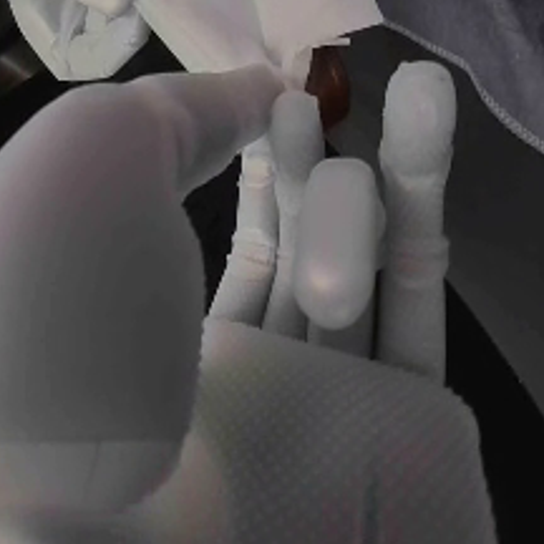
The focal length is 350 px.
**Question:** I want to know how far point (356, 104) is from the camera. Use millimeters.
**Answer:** About 303 mm.

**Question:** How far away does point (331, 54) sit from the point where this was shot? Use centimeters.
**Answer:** About 28.3 cm.

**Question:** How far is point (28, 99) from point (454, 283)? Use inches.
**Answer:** About 47.8 in.

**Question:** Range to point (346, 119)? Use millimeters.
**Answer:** About 332 mm.

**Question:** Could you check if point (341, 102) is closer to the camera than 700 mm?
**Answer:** Yes.

